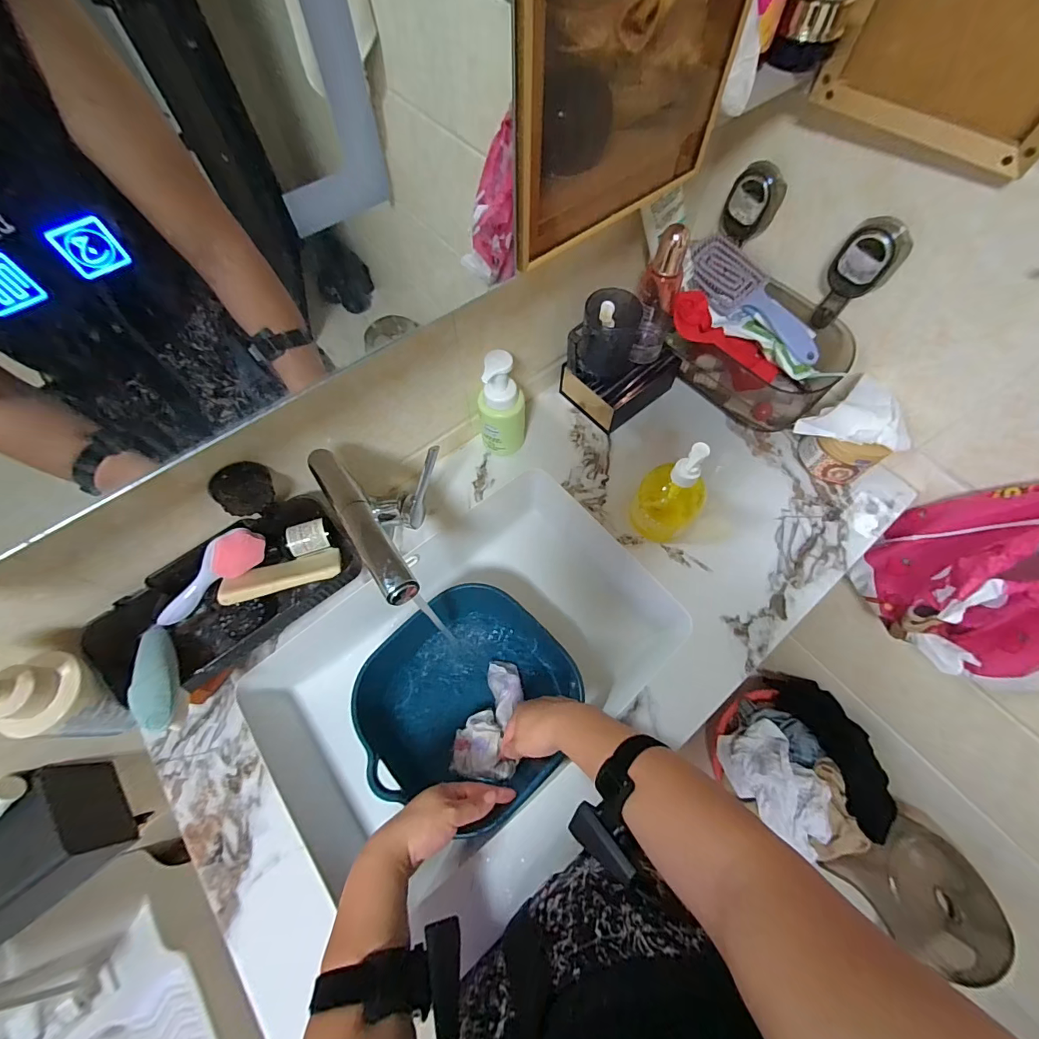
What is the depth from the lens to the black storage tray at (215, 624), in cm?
49.9
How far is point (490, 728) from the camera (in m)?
0.578
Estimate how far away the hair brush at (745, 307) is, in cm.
62.4
